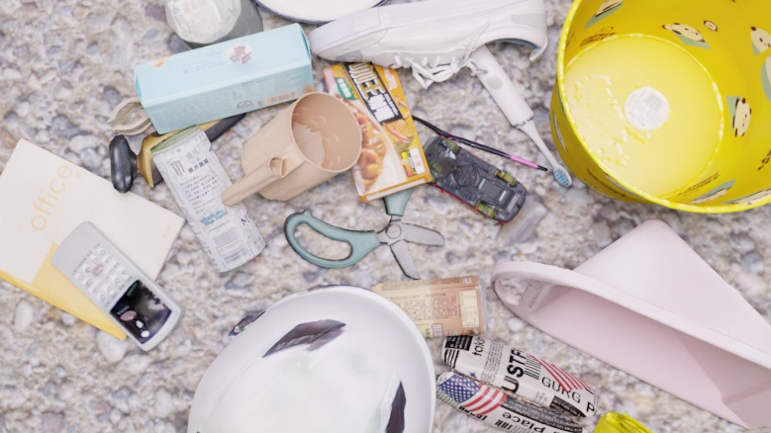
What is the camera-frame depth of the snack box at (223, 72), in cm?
92.3
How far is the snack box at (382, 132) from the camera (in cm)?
94.3
